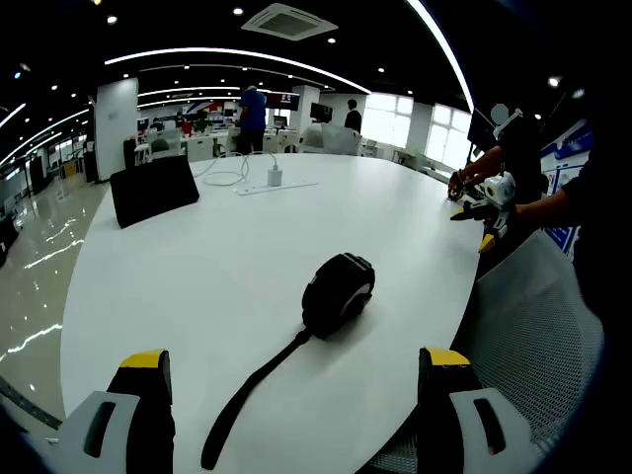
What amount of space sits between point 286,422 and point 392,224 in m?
0.501

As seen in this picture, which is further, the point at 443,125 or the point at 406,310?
the point at 443,125

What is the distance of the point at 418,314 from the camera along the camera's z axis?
0.268 meters

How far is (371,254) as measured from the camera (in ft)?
1.269

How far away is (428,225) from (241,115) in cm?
307.1

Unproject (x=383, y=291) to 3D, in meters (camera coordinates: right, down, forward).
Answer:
(0.123, 0.065, 0.304)

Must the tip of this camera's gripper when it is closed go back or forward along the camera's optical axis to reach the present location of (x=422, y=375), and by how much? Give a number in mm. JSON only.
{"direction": "back", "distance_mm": 37}

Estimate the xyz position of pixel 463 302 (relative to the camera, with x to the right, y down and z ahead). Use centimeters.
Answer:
(29.1, 9.7, 29.3)

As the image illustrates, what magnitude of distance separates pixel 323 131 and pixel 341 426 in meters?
1.816

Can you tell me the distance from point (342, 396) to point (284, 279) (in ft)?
0.590

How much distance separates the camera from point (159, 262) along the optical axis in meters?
0.293

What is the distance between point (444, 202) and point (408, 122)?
5.187 meters

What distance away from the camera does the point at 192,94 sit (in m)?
4.469

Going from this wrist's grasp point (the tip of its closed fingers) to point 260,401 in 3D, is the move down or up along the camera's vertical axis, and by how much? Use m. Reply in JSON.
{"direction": "down", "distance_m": 0.084}

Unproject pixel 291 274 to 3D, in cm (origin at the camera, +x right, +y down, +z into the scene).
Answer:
(-1.8, 3.7, 31.6)

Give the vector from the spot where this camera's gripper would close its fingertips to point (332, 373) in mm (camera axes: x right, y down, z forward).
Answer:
(26, 71, 76)

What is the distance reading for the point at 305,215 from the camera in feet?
1.614

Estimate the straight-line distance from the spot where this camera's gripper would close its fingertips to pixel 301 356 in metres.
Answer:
0.107

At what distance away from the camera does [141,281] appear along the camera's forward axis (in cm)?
24.9

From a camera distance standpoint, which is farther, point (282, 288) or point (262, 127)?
point (262, 127)

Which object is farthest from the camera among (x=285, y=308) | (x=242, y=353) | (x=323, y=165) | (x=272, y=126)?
(x=272, y=126)

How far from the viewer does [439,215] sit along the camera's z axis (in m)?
0.667

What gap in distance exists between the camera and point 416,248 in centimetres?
43.0

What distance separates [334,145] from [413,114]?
454.9 centimetres

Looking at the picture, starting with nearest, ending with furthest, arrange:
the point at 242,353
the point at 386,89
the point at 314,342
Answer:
the point at 242,353, the point at 314,342, the point at 386,89

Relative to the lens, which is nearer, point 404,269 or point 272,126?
point 404,269

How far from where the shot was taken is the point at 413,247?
16.98 inches
